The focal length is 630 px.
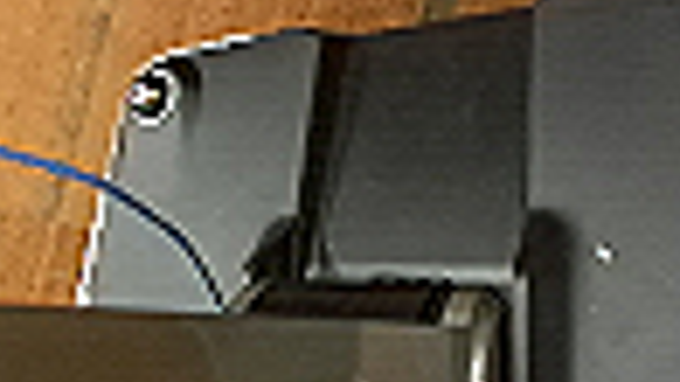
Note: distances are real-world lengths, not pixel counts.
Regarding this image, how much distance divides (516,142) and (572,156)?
61 millimetres

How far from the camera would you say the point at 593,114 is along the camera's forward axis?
0.411 meters

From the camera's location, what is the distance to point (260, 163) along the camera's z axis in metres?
0.543

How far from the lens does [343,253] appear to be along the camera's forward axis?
507mm

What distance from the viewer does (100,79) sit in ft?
3.622

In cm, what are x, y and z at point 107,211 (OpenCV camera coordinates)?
(-21.4, 2.0, 62.0)

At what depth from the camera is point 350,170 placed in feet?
1.759

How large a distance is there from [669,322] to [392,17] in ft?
1.944

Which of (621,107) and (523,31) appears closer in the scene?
(621,107)

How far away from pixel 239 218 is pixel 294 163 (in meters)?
0.066

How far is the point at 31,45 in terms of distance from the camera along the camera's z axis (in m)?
1.208

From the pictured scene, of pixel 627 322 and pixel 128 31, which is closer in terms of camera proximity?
pixel 627 322

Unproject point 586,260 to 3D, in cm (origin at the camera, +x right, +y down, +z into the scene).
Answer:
(15.8, 4.4, 38.4)

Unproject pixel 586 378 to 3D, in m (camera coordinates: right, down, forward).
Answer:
(0.151, 0.115, 0.365)

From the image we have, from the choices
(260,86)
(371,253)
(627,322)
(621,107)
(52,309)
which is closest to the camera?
(52,309)

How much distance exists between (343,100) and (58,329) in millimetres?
434

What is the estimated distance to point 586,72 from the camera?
16.64 inches

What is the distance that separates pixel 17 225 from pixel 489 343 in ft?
3.252

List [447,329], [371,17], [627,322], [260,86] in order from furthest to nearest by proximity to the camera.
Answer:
[371,17] > [260,86] > [627,322] > [447,329]

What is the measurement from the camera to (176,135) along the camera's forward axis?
1.971ft

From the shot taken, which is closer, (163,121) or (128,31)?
(163,121)

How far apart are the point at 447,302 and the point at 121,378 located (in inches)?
8.53

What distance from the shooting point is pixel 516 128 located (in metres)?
0.468
